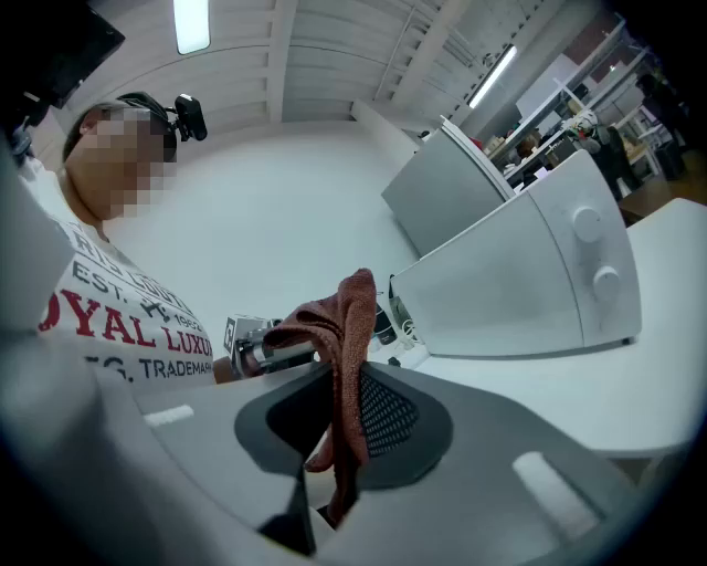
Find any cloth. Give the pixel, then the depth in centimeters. (345, 364), 9 cm
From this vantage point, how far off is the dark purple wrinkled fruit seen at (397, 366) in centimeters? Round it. I can't see the dark purple wrinkled fruit here.
